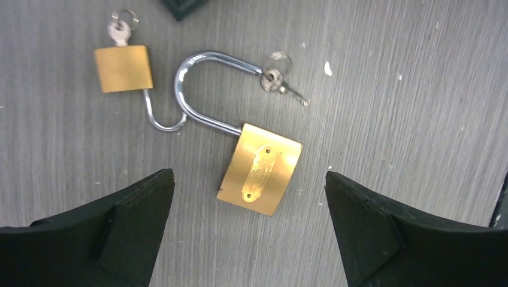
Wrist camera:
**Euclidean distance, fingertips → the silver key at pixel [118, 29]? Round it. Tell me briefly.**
14 cm in a straight line.

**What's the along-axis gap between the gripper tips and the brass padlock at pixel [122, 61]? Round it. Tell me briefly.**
Around 8 cm to go.

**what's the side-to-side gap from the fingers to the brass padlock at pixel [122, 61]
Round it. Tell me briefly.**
Approximately 9 cm to the left.

